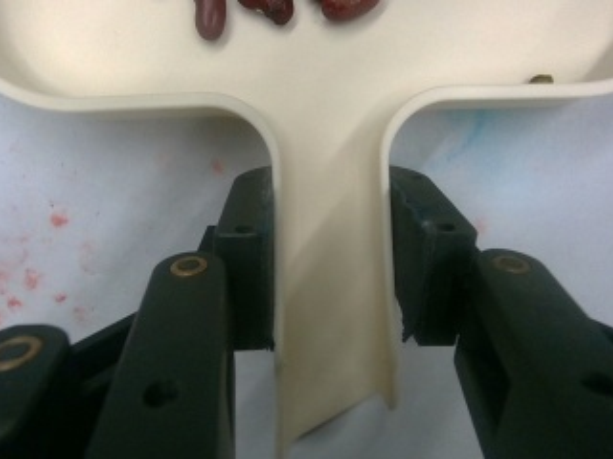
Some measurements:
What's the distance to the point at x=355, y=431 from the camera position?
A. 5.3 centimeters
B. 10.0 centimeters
B

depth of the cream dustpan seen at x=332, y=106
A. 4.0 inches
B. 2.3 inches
A

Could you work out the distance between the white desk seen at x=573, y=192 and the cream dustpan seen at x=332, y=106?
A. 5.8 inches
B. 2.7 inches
B

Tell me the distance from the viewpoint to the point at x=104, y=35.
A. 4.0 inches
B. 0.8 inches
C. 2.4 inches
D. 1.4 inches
A

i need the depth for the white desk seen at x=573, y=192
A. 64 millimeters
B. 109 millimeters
B

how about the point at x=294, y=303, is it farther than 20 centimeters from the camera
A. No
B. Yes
A

